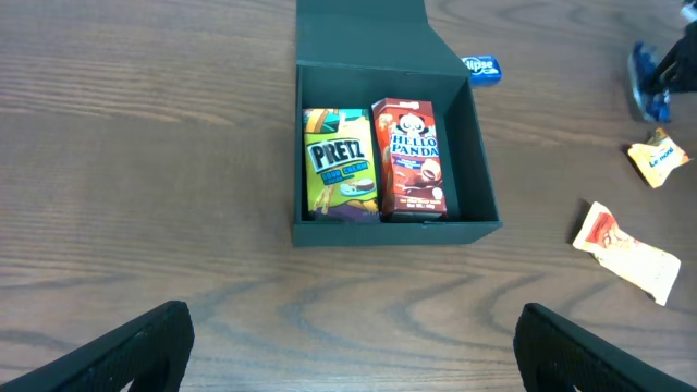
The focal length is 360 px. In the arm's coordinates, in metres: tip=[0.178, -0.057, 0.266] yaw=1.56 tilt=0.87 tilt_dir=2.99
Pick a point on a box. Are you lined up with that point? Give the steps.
Box: at (376, 56)
Where the gripper would land if lowered vertically: (303, 340)
Gap right in the image ≈ 0.063 m
Gap up in the image ≈ 0.307 m
Image right, in the arm's axes = (cos(yaw), sin(yaw)) = (cos(1.56), sin(1.56)) = (0.011, 1.000)
Image up, in the arm's axes = (-sin(yaw), cos(yaw)) = (-1.000, 0.011)
Move = gap right × image right + gap up × image up = 0.063 × (0.011, 1.000) + 0.307 × (-1.000, 0.011) = (-0.306, 0.066) m
New position = tip + move = (0.178, -0.057) + (-0.306, 0.066) = (-0.128, 0.009) m
Length of the move = √((-0.306)² + 0.066²) = 0.313 m
Lined up (within 0.02 m)? 0.313 ≥ 0.02, so no
